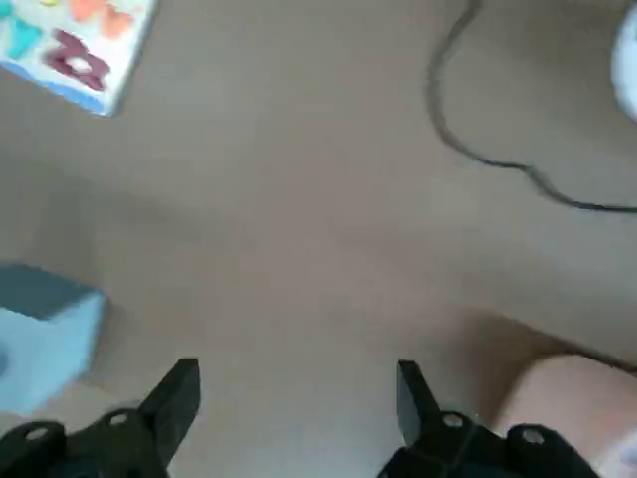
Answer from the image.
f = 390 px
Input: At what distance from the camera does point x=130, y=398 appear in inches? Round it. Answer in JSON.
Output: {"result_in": 16}
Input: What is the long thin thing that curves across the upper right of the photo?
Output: a dark cable
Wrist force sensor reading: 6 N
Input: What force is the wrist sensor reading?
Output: The wrist force sensor reads 6 N.
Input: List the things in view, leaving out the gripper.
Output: light blue box, dark cable, white item with colourful shapes, pinkish rounded object, white rounded object
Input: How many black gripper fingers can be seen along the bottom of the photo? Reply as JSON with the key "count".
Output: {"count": 2}
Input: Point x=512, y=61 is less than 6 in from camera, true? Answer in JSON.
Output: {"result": false}
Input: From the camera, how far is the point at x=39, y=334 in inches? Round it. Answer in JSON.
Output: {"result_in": 12}
